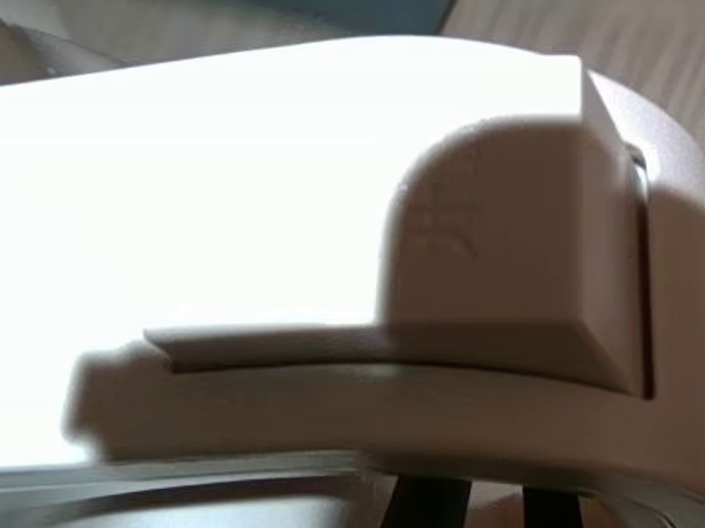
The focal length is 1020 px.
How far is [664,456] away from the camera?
0.246 feet

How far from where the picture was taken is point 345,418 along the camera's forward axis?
74 mm

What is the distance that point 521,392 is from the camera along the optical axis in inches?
2.88

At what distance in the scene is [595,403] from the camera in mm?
74
